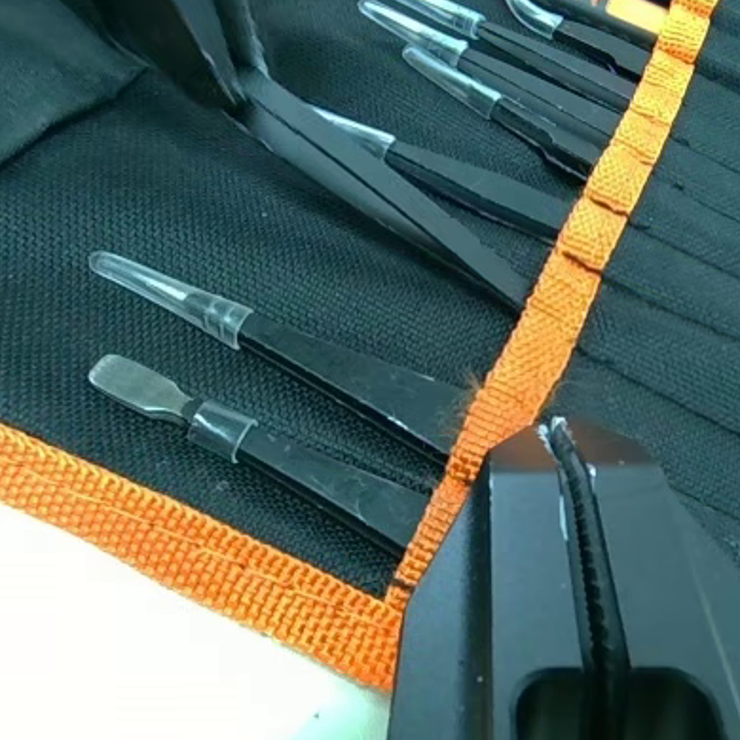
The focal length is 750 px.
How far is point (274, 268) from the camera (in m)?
0.119
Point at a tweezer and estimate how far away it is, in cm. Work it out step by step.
Position in the image: (372, 505)
Edge pixels: (107, 357), (415, 530)
Apparent size = √((415 − 107)² + (530 − 357)²) = 353 px
True size ≈ 5.0 cm
Distance from the camera = focal length × true size ÷ apparent size = 750 × 5.0 ÷ 353 = 10.6 cm
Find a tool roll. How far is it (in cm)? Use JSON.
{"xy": [739, 306], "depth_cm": 13.3}
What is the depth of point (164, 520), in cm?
9.6
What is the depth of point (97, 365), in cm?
10.4
